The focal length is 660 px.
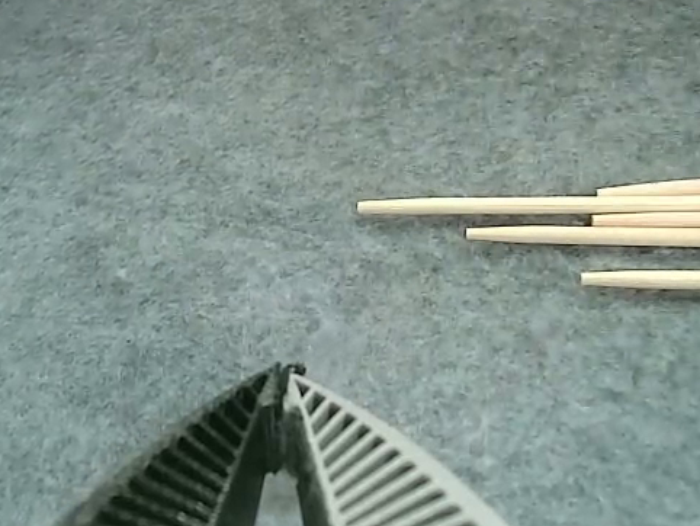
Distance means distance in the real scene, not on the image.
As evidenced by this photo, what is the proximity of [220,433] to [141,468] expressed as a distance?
0.68 inches

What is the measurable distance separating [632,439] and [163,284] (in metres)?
0.15

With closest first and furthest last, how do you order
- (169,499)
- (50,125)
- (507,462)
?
(169,499) < (507,462) < (50,125)

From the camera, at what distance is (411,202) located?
22.6 cm

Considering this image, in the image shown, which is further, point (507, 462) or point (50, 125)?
point (50, 125)

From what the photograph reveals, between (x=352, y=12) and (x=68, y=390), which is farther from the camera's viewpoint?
(x=352, y=12)

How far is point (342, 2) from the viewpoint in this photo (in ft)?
0.95

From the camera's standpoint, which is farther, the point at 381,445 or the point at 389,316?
the point at 389,316

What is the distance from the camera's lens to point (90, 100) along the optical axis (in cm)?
27.0

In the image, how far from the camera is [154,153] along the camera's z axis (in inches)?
9.89

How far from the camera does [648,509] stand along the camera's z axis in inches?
6.95

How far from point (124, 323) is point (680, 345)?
0.562 ft

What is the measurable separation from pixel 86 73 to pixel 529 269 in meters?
0.20

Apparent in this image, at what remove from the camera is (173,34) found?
0.944 feet

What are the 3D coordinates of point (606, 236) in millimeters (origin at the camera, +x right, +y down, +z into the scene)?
(80, -8, 214)

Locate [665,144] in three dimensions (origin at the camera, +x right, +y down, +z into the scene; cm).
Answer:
(10.9, -4.1, 24.0)

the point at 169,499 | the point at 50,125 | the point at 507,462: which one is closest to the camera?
the point at 169,499

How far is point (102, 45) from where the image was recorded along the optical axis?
0.29 metres

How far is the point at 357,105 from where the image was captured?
0.844 feet

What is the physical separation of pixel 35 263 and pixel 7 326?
0.98 inches

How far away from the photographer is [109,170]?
24.8 centimetres

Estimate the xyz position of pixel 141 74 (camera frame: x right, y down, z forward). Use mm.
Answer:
(-89, -80, 276)

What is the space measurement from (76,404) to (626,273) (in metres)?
0.17
